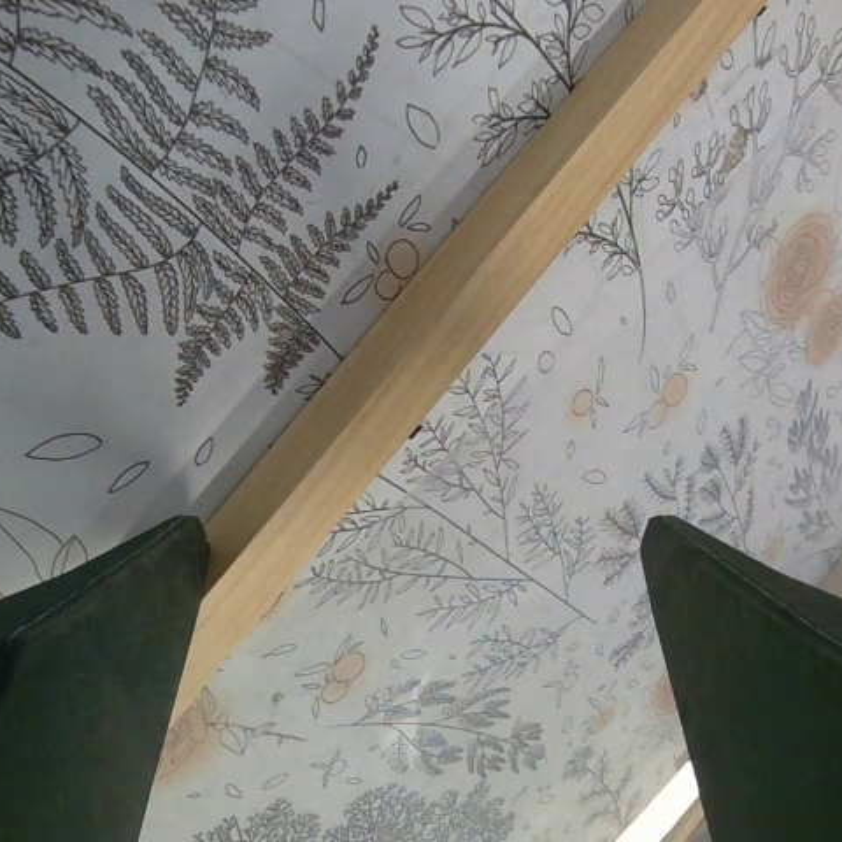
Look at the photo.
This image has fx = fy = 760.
Q: How far laterally do the gripper fingers have to travel to be aligned with the rail at 463,299?
A: Looks like 0.7 centimetres to the right.
Q: Approach-axis distance from fingertips to the rail at 463,299, please.
A: Roughly 4.2 centimetres ahead of the tips.
